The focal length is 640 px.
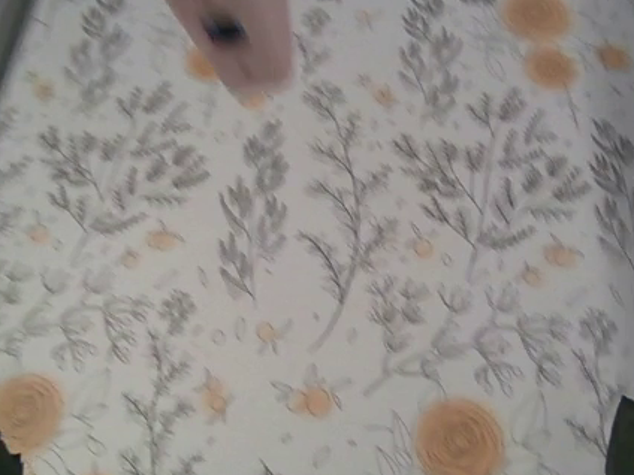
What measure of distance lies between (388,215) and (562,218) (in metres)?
0.09

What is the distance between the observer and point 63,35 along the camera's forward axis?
0.40 metres

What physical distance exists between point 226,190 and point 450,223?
120 millimetres

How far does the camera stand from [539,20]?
386 millimetres

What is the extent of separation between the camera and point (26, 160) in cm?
36.2

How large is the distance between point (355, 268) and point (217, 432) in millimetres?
102

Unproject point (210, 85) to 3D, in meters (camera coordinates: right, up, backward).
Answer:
(-0.063, 0.090, -0.377)

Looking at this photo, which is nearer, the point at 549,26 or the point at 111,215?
the point at 111,215

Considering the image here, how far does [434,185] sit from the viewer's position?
13.42 inches

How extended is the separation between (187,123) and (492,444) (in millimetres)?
233

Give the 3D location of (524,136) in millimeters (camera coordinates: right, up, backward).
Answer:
(113, 55, -351)

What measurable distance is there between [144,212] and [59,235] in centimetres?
4.7

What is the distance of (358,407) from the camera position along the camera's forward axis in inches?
11.60

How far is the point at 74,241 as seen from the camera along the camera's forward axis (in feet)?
1.11

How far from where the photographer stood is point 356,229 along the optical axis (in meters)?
0.33

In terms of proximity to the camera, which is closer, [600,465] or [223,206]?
[600,465]

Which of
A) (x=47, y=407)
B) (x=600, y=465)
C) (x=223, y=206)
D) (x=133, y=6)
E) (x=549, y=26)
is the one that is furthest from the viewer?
(x=133, y=6)

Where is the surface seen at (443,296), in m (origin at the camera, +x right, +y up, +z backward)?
(0.062, -0.029, -0.315)

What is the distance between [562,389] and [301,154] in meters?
0.18

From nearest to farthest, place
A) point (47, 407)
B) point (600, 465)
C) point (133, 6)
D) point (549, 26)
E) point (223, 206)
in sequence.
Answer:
point (600, 465) < point (47, 407) < point (223, 206) < point (549, 26) < point (133, 6)

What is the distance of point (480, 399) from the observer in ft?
0.96

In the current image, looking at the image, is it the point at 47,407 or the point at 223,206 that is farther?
the point at 223,206

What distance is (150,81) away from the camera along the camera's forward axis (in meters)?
0.38
